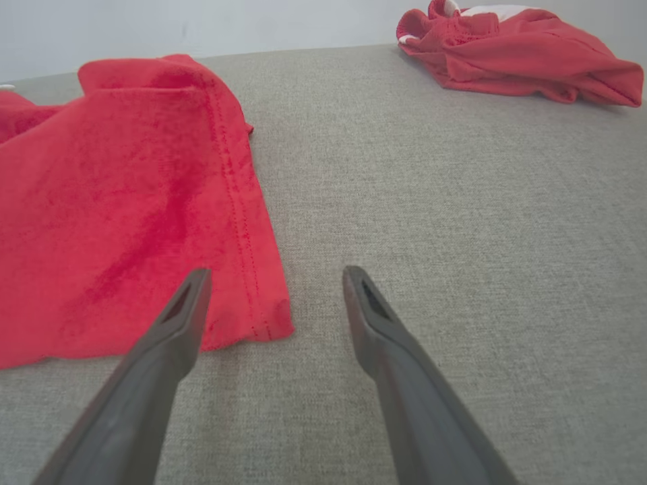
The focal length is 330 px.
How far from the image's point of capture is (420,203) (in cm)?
18.3

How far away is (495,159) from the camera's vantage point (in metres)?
0.213

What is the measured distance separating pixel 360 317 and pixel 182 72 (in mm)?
144

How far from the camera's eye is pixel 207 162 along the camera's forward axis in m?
0.154

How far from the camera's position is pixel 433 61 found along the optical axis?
296mm

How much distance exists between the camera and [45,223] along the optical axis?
0.442ft

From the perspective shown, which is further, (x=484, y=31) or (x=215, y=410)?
(x=484, y=31)

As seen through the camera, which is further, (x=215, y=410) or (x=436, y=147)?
(x=436, y=147)

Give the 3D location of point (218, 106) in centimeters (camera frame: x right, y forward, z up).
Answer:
(-5.0, 15.9, 6.5)

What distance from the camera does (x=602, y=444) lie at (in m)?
0.110

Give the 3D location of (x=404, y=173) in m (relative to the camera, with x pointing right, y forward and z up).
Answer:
(0.046, 0.199, 0.039)

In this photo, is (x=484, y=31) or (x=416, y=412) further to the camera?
(x=484, y=31)

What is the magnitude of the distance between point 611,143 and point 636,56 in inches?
22.38

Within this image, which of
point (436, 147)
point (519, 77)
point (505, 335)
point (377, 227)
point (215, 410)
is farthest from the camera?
point (519, 77)

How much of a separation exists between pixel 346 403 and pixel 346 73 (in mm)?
287

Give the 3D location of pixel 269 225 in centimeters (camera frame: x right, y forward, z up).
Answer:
(-2.5, 15.6, 0.8)

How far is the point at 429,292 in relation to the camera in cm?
14.6

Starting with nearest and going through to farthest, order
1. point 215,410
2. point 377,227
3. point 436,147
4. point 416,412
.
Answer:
point 416,412, point 215,410, point 377,227, point 436,147

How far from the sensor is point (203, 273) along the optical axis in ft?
0.331

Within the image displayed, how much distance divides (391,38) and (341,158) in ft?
1.506

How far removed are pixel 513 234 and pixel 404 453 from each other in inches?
5.43

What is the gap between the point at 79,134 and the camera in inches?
5.45

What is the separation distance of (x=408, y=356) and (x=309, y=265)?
0.081 meters
